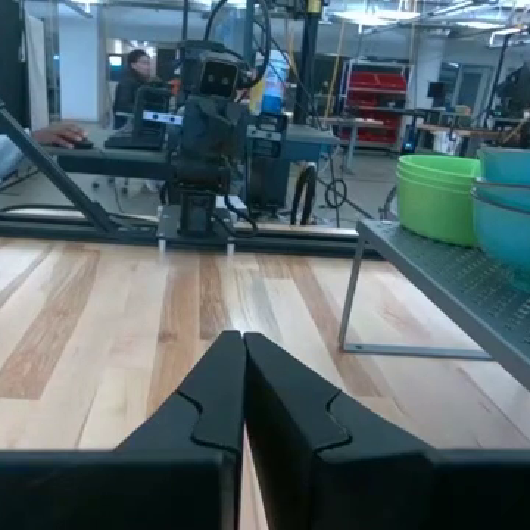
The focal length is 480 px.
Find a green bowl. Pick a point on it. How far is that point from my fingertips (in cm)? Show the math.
Where the fingertips would meet: pixel (243, 350), depth ≈ 10.9 cm
Green bowl: pixel (435, 208), depth ≈ 38.5 cm
Forward = object depth - fingertip depth = 38.5 - 10.9 = 27.6 cm
Right of the fingertips ≈ 18.3 cm
Down from the fingertips ≈ -6.8 cm
Distance = sqrt(forward^2 + right^2 + down^2) = sqrt(27.6^2 + 18.3^2 + (-6.8)^2) = 33.8 cm
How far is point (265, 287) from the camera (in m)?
0.630
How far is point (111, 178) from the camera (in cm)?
116.4
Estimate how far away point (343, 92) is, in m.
3.710
